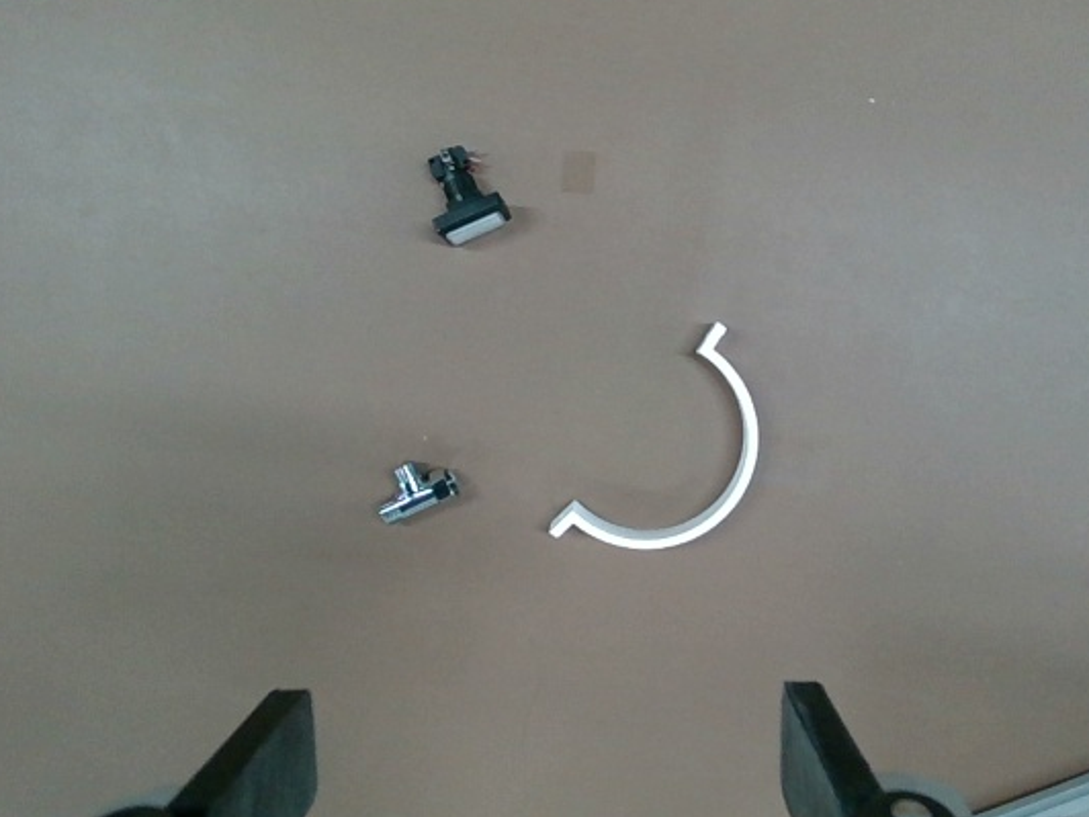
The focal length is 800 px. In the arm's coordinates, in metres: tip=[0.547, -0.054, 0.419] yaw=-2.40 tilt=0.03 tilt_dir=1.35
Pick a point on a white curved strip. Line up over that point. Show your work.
White curved strip: pixel (576, 517)
Going straight down, the gripper lands at: (601, 429)
Gap right in the image: about -0.019 m
Gap up in the image: about -0.061 m
Image right, in the arm's axes = (cos(yaw), sin(yaw)) = (cos(-2.40), sin(-2.40)) = (-0.737, -0.675)
Image up, in the arm's axes = (-sin(yaw), cos(yaw)) = (0.675, -0.737)
Move = gap right * image right + gap up * image up = -0.019 * (-0.737, -0.675) + (-0.061) * (0.675, -0.737) = (-0.027, 0.058) m
Goal = tip + move = (0.547, -0.054) + (-0.027, 0.058) = (0.520, 0.004) m
Length of the move = sqrt((-0.027)^2 + 0.058^2) = 0.064 m
Lined up to begin with (within 0.02 m)? 0.064 >= 0.02, so no
